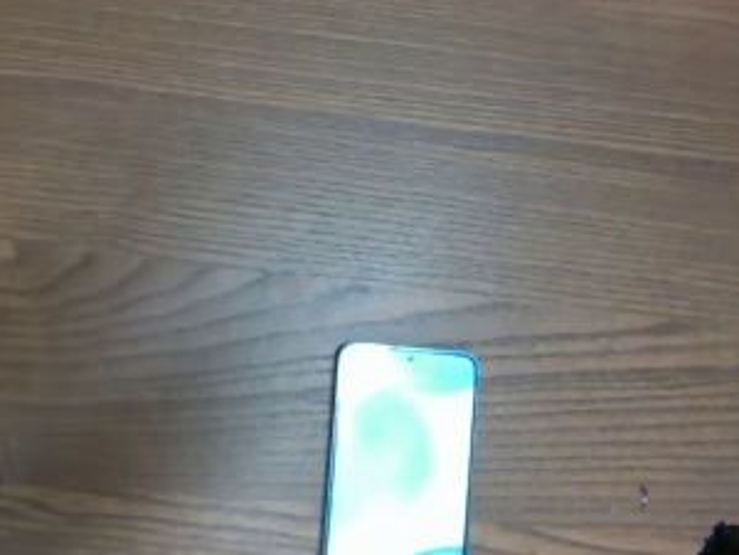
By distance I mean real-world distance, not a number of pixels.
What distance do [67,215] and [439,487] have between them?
0.241 meters

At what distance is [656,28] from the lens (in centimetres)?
49.0

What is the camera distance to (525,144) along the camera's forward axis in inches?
18.29

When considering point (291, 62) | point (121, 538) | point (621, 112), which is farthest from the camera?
point (621, 112)

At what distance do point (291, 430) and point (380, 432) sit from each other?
0.152 feet

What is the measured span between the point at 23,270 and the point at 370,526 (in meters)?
0.223

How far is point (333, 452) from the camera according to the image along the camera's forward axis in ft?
1.369

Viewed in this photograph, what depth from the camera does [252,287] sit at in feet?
1.380

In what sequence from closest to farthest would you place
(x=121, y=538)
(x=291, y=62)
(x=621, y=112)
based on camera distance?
(x=121, y=538), (x=291, y=62), (x=621, y=112)

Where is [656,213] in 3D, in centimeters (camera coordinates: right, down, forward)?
(16.0, -3.6, 47.9)

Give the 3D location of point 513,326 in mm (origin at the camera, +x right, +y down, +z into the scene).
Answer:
(77, 27, 453)

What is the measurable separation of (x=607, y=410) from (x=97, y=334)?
0.280 meters

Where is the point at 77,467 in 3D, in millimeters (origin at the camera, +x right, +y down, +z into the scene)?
(-149, 97, 391)

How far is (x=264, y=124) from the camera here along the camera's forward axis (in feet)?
1.413

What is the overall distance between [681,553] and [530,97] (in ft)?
0.871

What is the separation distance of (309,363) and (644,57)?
0.860 ft

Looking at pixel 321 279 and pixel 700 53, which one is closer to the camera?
pixel 321 279

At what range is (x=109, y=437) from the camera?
0.396 metres

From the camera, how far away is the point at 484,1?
1.532 feet

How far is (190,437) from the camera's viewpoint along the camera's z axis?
1.332 feet

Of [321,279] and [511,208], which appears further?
[511,208]

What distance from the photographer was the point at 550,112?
47.0cm

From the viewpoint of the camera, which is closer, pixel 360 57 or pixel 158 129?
pixel 158 129
